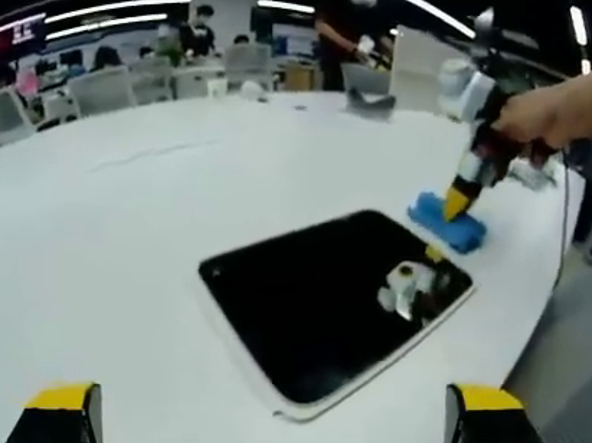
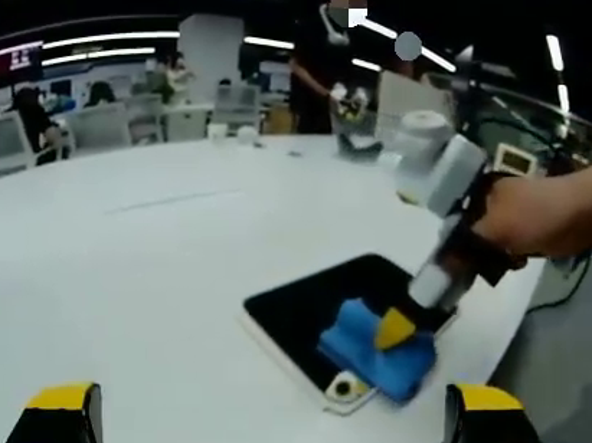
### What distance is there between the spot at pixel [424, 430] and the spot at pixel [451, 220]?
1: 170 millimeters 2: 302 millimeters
1

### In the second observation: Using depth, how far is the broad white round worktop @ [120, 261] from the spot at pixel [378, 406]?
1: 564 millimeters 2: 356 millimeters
2

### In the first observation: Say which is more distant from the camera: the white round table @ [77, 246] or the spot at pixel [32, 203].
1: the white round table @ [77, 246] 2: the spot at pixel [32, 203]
2

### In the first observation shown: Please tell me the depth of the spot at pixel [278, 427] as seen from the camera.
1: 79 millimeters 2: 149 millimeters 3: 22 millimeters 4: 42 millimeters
2

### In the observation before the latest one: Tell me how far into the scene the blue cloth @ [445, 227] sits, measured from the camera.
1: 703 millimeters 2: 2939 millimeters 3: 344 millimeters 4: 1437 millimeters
3

